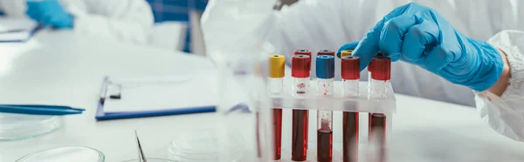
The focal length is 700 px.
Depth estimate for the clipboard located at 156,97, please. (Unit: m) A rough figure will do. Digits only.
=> 1.19
